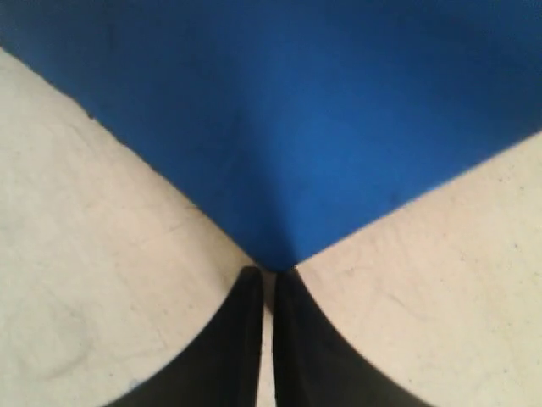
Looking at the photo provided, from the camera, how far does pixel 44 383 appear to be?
127 mm

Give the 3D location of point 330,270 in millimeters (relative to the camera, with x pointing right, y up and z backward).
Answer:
(19, -27, -132)

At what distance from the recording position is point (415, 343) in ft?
0.450

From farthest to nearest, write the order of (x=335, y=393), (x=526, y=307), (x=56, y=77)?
(x=526, y=307) > (x=56, y=77) > (x=335, y=393)

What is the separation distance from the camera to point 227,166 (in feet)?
0.416

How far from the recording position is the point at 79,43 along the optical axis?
4.64 inches

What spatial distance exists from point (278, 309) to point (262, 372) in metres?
0.022

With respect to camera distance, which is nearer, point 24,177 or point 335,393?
point 335,393

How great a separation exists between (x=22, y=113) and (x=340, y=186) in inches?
3.75

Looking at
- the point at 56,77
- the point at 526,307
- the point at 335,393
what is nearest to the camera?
the point at 335,393

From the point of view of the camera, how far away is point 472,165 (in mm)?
133

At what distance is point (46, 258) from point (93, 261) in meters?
0.013

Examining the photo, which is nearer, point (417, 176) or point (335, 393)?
point (335, 393)

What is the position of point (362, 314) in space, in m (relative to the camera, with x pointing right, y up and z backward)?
(0.030, -0.041, -0.135)

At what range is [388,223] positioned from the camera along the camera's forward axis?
5.22 inches

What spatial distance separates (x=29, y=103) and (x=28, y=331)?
67mm

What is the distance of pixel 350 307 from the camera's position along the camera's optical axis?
0.440 feet

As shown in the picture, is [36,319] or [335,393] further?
[36,319]

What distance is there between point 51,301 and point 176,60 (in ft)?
0.263

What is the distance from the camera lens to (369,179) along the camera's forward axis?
0.132m

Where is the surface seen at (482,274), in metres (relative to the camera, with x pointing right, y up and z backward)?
(0.069, -0.029, -0.137)

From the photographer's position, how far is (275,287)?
10.3 cm
